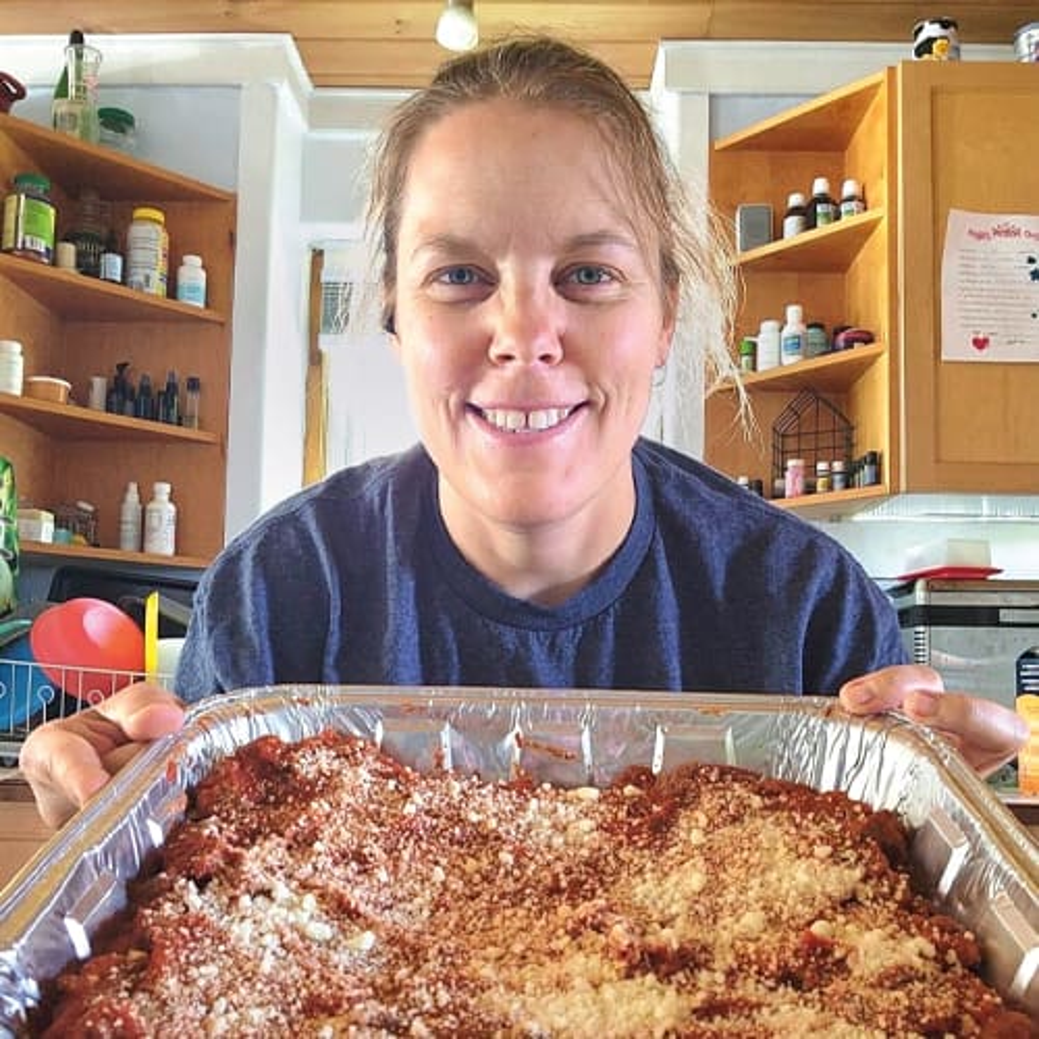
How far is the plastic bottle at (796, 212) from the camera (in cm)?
259.4
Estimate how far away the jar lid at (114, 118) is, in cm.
272.4
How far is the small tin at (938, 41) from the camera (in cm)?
246.5
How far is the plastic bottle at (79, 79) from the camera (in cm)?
267.8
